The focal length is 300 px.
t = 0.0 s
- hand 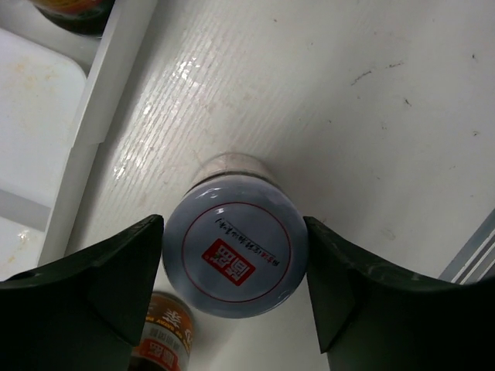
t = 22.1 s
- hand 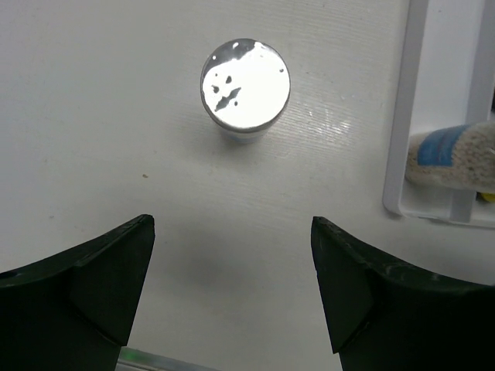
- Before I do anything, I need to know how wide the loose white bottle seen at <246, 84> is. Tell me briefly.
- 6 cm, roughly.
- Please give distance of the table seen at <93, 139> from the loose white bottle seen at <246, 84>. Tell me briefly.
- Approximately 23 cm.
